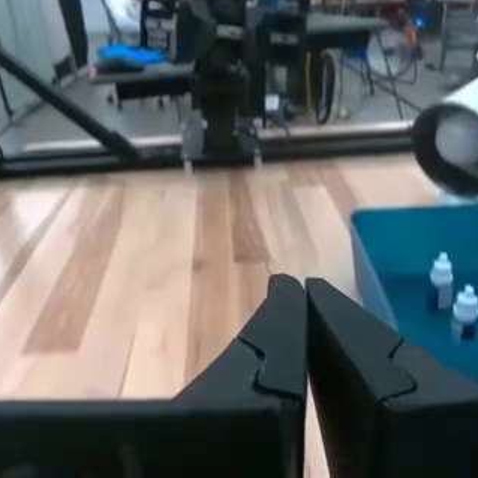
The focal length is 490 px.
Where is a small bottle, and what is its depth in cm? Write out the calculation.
Pixel: (442, 274)
Edges: (441, 253), (441, 309)
Apparent size = 309 − 253 = 56 px
True size ≈ 4.8 cm
Depth = focal length × true size / apparent size = 490 × 4.8 / 56 = 42.0 cm
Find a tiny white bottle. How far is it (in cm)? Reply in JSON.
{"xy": [466, 310], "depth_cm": 35.8}
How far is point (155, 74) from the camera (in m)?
1.143
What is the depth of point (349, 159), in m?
0.761
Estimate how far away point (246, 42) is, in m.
0.547
